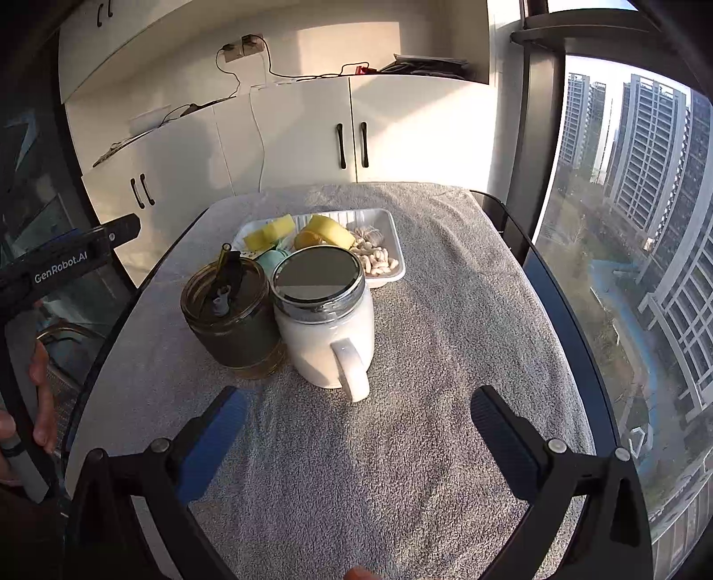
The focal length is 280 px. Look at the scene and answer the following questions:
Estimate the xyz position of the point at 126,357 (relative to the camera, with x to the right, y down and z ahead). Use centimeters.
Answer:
(-35.4, 7.2, 30.5)

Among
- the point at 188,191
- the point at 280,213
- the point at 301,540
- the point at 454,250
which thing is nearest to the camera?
the point at 301,540

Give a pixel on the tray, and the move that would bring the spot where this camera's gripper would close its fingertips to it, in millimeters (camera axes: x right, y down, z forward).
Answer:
(391, 233), offset (51, -154, 274)

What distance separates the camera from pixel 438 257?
0.402 metres

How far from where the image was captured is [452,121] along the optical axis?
1.801ft

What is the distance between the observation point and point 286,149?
62.9cm

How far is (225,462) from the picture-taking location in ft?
0.703

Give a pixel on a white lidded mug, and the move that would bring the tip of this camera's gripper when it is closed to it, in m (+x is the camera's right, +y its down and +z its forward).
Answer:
(330, 330), offset (-0.021, -0.022, 0.075)

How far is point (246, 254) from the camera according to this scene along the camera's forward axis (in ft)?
1.238

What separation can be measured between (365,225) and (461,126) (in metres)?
0.447

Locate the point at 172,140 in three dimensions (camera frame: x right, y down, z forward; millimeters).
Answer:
(-564, -517, 570)

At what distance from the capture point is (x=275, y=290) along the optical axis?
200mm

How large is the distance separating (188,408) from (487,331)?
361 millimetres

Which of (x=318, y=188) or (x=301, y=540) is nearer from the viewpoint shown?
(x=301, y=540)

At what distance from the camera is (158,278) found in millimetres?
431

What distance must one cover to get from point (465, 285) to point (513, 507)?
0.283m

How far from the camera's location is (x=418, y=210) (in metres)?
0.510

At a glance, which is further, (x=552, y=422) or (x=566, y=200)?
(x=566, y=200)

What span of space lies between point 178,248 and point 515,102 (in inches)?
35.49
